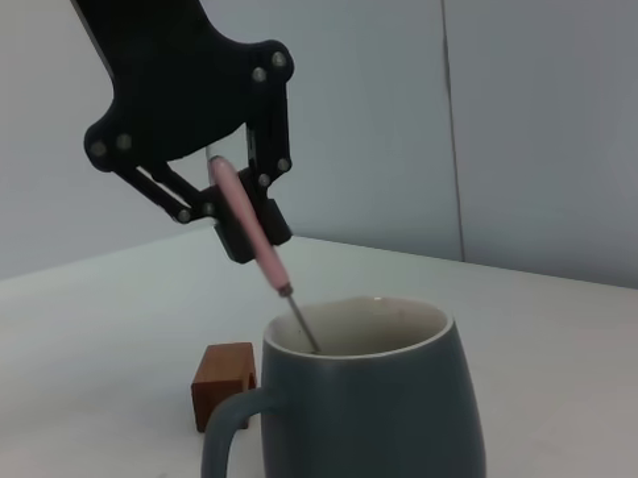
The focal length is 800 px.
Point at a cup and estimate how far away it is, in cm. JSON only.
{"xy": [371, 422], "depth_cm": 29.9}
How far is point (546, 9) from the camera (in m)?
0.653
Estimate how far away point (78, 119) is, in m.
0.935
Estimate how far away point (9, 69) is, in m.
0.880
